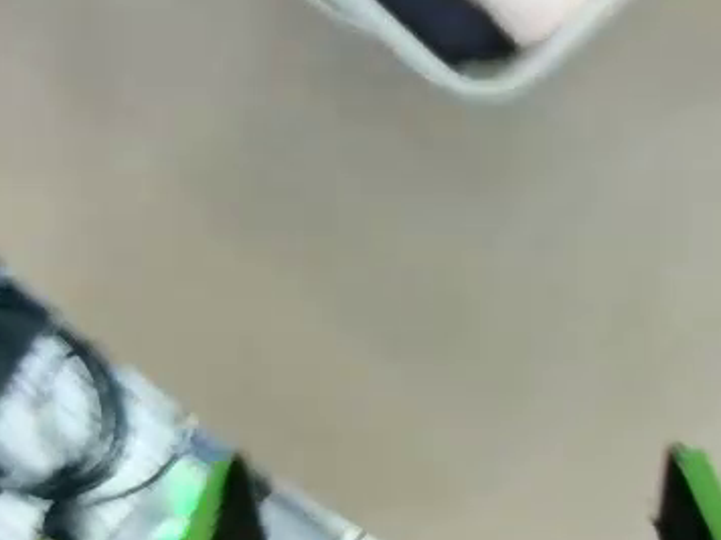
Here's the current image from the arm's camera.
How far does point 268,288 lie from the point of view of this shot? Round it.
19in
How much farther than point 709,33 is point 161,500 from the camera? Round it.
10in
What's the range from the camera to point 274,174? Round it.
18in
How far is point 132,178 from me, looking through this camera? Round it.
18in
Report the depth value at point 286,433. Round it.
20in
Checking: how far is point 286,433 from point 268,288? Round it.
4in
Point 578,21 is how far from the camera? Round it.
11in
